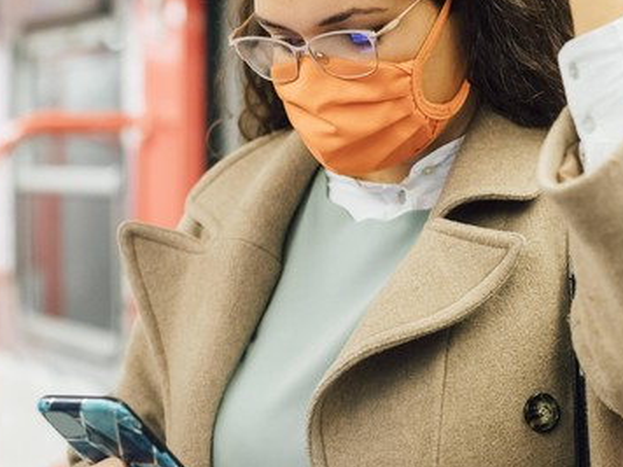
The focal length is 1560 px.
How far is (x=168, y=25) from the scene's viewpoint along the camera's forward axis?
4.66 m

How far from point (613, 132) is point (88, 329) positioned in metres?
4.96

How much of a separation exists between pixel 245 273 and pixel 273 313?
0.16 feet

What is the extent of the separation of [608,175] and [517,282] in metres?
0.30

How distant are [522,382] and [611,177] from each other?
0.30 meters

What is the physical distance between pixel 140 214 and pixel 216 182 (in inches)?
131

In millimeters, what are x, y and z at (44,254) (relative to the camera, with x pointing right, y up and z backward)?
(-1089, -86, -6319)

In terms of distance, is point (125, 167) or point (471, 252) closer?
point (471, 252)

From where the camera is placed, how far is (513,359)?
1282 millimetres

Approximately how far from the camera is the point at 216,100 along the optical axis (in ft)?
14.7

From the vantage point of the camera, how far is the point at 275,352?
150cm

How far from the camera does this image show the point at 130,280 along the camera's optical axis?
5.41ft

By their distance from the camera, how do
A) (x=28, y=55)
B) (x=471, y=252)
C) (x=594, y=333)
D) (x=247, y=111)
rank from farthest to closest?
(x=28, y=55) → (x=247, y=111) → (x=471, y=252) → (x=594, y=333)

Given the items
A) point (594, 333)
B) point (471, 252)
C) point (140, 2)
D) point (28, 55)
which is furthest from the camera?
point (28, 55)

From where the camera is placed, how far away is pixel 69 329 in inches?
239

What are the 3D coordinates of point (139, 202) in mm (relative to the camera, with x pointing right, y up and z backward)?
(-553, 101, -4973)

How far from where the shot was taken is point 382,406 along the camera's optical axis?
52.7 inches

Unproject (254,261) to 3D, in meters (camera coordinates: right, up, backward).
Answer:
(-0.06, -0.03, -1.55)

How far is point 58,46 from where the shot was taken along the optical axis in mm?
5907

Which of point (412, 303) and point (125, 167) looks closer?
point (412, 303)

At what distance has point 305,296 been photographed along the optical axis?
153 centimetres

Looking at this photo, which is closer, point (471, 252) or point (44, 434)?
point (471, 252)

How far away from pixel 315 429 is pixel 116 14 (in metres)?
4.16
